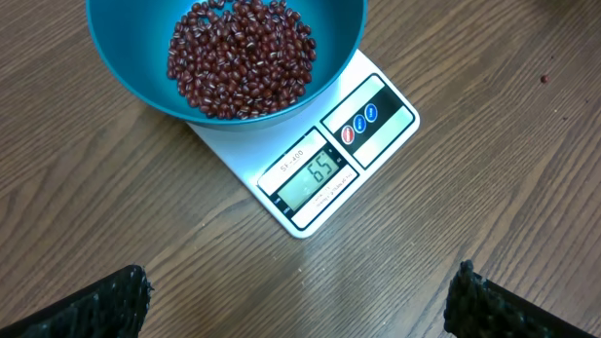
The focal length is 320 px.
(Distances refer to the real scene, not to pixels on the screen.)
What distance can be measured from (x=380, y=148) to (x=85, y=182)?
0.248 metres

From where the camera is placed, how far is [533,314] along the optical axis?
0.065 m

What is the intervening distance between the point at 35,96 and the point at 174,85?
14.1 cm

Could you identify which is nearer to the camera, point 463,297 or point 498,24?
point 463,297

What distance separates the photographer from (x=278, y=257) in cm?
25.9

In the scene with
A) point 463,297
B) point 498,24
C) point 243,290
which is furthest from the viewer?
point 498,24

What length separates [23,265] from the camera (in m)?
0.246

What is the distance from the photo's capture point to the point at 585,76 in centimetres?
31.3

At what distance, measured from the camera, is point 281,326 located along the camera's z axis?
9.78 inches

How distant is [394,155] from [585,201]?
0.607ft

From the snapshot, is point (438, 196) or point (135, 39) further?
point (438, 196)

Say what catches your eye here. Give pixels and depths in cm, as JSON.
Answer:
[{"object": "scale", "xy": [381, 128], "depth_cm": 27.0}, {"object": "bowl", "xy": [127, 55], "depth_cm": 20.2}]

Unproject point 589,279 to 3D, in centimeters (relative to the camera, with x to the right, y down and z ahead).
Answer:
(25.5, 9.7, 27.2)

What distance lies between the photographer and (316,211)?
0.254 meters

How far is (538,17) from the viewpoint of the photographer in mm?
323

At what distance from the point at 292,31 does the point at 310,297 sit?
0.700 ft

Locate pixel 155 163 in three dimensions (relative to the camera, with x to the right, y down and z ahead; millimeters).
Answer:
(-123, -5, 268)

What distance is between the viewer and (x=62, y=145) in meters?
0.267
